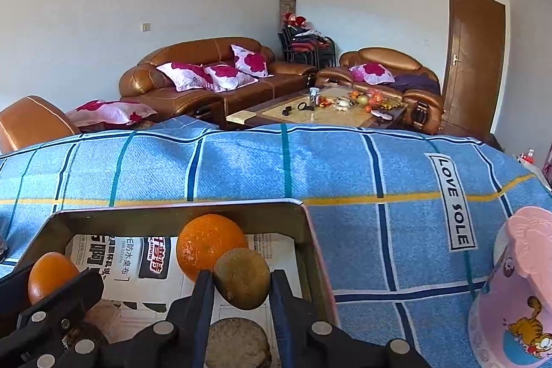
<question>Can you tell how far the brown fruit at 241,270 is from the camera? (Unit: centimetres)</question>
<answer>around 11.1 centimetres</answer>
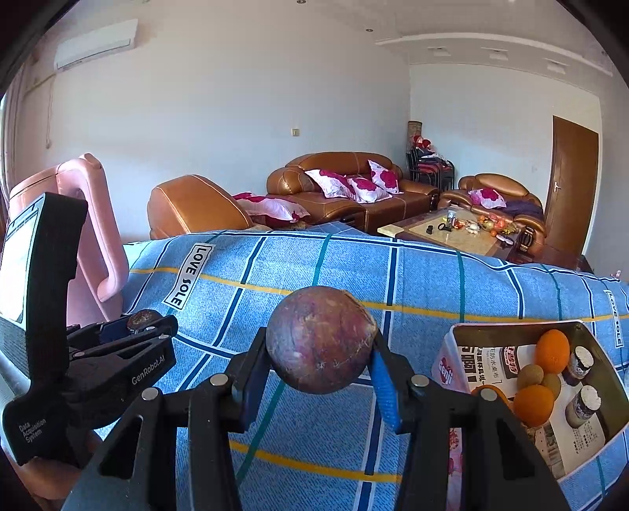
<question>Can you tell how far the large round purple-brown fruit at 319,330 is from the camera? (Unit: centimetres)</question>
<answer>around 9.3 centimetres</answer>
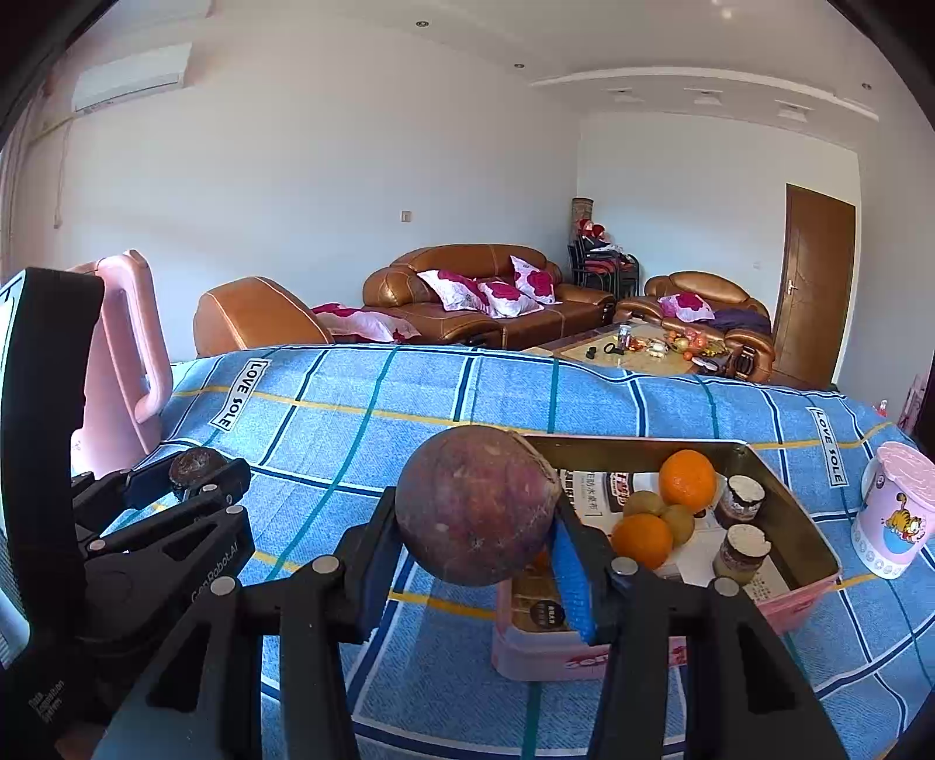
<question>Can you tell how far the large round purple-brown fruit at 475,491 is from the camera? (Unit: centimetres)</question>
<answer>around 9.3 centimetres</answer>
